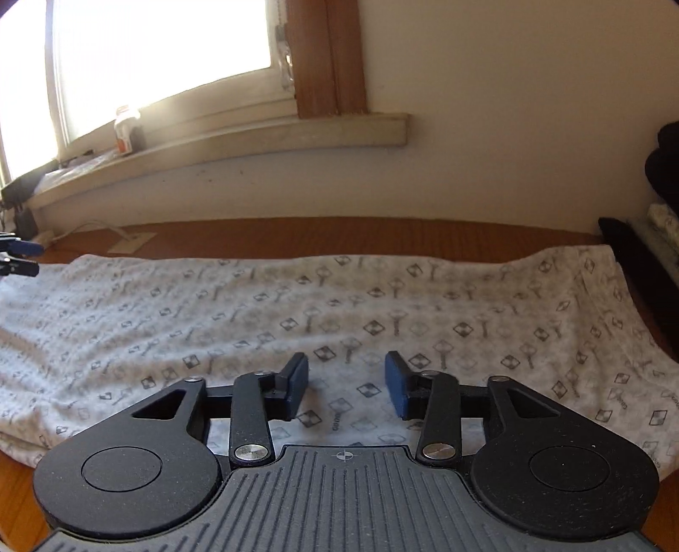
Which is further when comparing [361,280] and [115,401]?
[361,280]

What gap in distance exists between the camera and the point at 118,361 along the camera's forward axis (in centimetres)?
17.3

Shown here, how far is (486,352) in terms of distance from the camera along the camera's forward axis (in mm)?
160

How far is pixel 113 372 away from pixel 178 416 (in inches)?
5.95

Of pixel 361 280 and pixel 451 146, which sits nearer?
pixel 361 280

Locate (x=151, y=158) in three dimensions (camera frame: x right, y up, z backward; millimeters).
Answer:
(-228, 144, -322)

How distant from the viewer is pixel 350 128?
0.26 m

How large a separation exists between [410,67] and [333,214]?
0.18 metres

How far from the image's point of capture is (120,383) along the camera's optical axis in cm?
15.6

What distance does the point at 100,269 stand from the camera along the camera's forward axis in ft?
0.95

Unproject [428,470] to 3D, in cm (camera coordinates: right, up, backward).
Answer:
(1.7, -3.7, -5.2)

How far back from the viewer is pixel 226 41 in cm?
37.1

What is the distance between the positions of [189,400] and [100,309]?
0.756 ft

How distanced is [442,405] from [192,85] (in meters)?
0.56

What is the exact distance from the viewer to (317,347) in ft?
0.58

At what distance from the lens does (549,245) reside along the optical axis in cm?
26.4

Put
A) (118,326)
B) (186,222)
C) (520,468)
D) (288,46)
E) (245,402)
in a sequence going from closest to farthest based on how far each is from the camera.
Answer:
1. (520,468)
2. (245,402)
3. (118,326)
4. (288,46)
5. (186,222)
